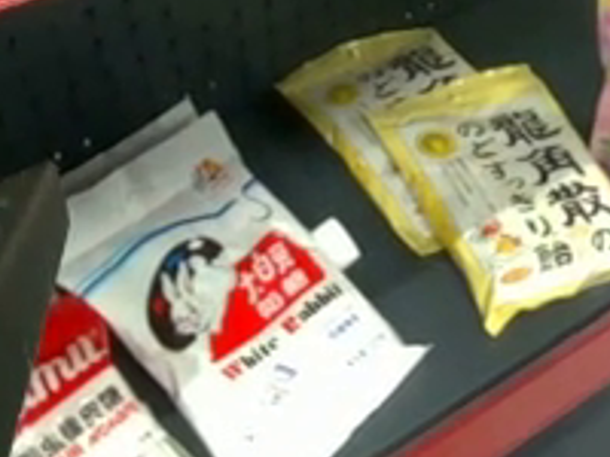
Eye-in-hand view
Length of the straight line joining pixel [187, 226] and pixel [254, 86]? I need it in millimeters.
Roughly 169 mm in a straight line.

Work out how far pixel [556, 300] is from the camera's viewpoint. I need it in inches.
Approximately 24.0 in.

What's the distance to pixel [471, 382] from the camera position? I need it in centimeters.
Roughly 58.2 cm.

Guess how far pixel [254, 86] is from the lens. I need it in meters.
Roughly 0.733 m from the viewpoint.

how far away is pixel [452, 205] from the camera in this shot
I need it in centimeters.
The camera is 63.3 cm from pixel [452, 205].

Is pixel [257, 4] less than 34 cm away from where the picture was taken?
no

